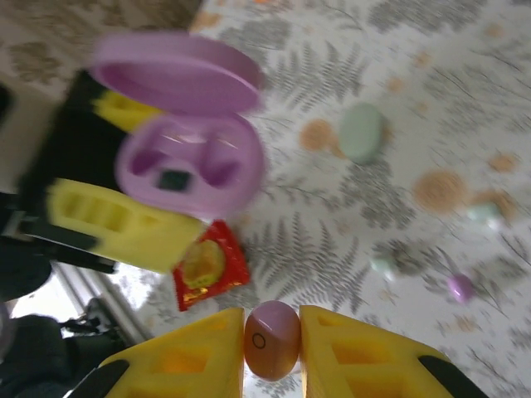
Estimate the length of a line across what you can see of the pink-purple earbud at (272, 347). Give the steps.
Real span ≈ 2.1 cm
Opposite edges: (272, 300), (272, 381)
Apparent span = 381 - 300 = 81 px
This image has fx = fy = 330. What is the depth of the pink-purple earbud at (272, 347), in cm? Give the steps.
Distance = focal length · real span / apparent span = 330 · 2.1 / 81 = 8.6 cm
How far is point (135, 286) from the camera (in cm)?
46.8
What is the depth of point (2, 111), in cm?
13.1
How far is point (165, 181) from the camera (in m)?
0.12
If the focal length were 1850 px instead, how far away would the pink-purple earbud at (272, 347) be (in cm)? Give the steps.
Distance = focal length · real span / apparent span = 1850 · 2.1 / 81 = 48.0 cm
